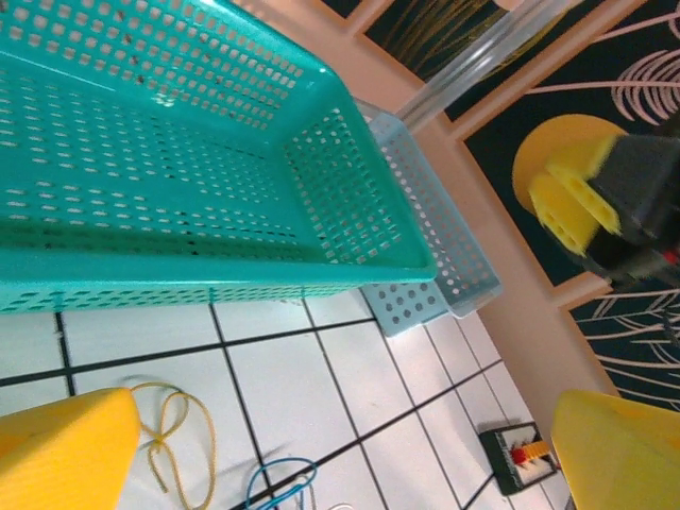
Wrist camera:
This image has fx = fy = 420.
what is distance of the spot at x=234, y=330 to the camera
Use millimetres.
Around 312 mm.
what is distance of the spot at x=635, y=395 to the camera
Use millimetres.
Around 608 mm.
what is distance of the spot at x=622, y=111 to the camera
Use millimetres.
Around 630 mm.
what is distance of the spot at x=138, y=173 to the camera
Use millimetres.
Around 320 mm.
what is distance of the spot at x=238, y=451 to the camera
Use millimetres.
Around 265 mm.
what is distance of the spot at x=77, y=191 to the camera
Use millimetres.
Around 274 mm.
